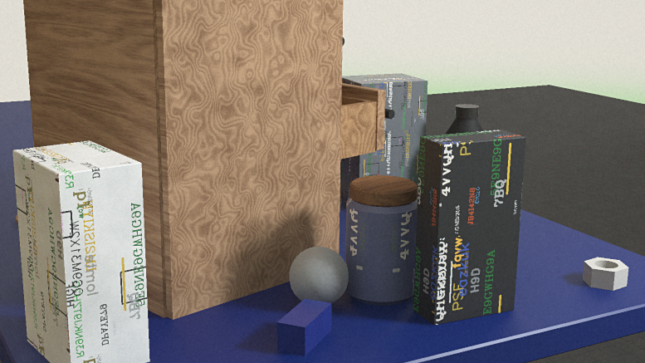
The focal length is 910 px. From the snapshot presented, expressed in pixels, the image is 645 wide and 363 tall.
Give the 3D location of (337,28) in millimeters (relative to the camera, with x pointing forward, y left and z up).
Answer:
(911, -15, 153)

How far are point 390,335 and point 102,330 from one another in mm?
250

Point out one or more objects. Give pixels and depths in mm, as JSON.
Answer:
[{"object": "box", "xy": [467, 224], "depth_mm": 815}, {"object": "jar", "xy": [381, 239], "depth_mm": 848}, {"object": "block", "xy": [304, 326], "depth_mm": 757}, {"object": "nut", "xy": [605, 273], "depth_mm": 913}]

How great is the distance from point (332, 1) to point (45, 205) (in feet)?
1.172

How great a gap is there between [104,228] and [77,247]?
0.025m

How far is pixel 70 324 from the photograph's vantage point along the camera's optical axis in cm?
69.9

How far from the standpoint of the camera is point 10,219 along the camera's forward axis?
1.127 metres

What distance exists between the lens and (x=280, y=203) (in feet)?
2.957

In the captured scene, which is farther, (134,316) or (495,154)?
(495,154)

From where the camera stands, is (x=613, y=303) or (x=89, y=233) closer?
(x=89, y=233)

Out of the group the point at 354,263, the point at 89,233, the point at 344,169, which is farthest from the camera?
the point at 344,169

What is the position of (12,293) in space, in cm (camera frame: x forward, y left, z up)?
(89.2, 30.2, -11.0)

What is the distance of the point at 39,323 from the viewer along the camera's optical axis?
753 mm

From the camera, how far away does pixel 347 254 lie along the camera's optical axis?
2.883 ft

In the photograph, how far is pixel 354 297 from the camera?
0.879 m

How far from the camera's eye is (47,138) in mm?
941

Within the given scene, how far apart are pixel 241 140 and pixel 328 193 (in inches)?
5.36

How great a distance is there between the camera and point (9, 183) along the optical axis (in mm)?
1292
